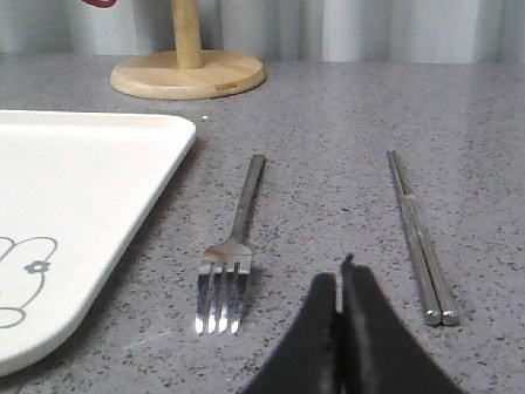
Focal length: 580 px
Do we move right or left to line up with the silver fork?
left

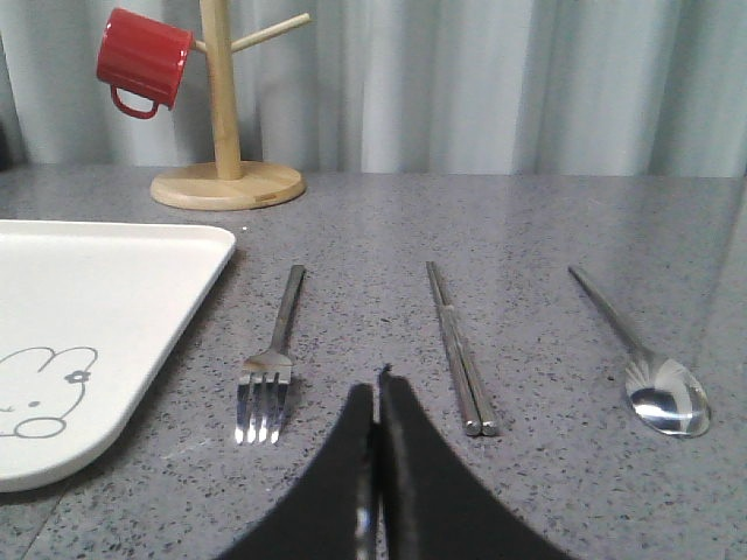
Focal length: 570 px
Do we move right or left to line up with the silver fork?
left

